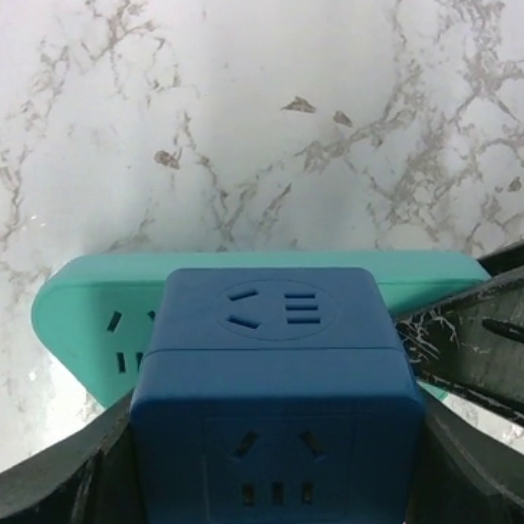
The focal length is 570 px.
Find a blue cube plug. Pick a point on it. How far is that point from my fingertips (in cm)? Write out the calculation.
Where the fingertips would meet: at (282, 397), depth ≈ 14.9 cm
Blue cube plug: at (279, 411), depth ≈ 11.0 cm
Forward = object depth − fingertip depth = 11.0 − 14.9 = -3.9 cm
Right of the fingertips ≈ 0.0 cm
Down from the fingertips ≈ -0.2 cm
Distance = √(forward² + right² + down²) = √((-3.9)² + 0.0² + (-0.2)²) = 3.9 cm
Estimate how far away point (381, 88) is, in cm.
25.3
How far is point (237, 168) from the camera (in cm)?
24.2
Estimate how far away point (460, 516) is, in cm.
9.7
